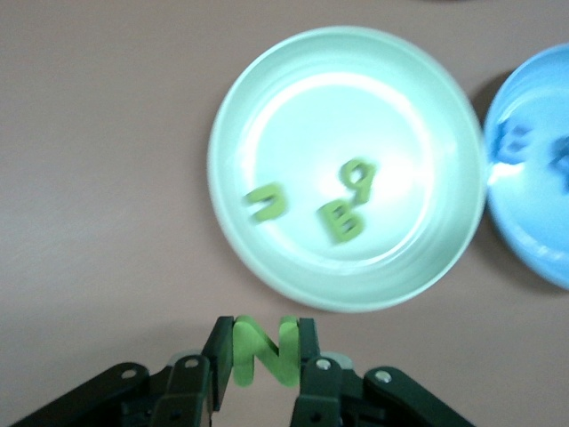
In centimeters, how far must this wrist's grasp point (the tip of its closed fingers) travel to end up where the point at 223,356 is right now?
3.3

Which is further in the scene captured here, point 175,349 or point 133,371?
point 175,349

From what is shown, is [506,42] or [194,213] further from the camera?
[506,42]

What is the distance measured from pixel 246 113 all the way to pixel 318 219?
9.1 centimetres

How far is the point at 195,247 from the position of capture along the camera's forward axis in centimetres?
24.4

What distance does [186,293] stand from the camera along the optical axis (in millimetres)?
241

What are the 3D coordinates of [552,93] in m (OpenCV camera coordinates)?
(0.227, -0.106, 0.293)

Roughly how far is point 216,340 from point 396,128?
0.211 meters

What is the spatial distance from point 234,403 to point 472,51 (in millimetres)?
339

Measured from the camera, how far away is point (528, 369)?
0.275m

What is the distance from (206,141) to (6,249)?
0.493 ft

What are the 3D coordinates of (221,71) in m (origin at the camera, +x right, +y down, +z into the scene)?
(-0.049, -0.109, 0.258)

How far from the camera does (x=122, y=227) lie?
0.780ft

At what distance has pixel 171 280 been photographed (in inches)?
9.44

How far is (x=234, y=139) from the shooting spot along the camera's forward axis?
238mm

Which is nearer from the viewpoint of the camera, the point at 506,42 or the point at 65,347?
the point at 65,347

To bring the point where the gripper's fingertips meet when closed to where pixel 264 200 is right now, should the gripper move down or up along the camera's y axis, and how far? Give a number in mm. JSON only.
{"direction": "up", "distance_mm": 74}

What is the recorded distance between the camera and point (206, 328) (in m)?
0.241

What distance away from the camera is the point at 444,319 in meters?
0.267

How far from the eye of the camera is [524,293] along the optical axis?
280mm

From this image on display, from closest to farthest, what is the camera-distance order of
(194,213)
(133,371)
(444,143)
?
(133,371) → (194,213) → (444,143)

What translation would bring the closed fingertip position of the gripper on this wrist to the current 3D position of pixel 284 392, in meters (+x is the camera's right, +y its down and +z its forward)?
(0.009, 0.063, 0.081)

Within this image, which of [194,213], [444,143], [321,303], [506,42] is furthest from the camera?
[506,42]

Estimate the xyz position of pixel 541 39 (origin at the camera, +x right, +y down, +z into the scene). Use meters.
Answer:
(0.226, -0.157, 0.303)

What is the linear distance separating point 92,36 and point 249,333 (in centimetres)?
23.9

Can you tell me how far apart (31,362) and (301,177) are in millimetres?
219

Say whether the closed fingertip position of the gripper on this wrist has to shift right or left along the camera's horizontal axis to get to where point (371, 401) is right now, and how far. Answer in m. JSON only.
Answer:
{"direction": "right", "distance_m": 0.036}
